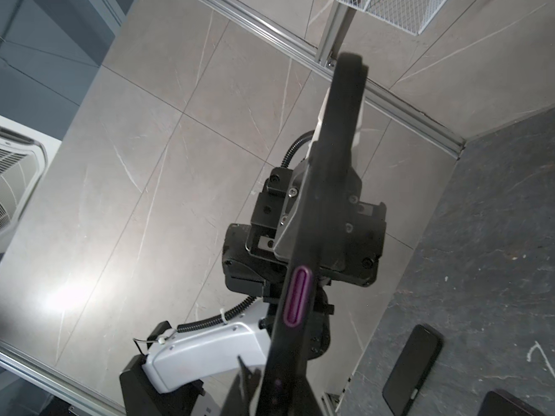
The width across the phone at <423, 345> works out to 0.061 meters.
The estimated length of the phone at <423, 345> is 0.154 meters.
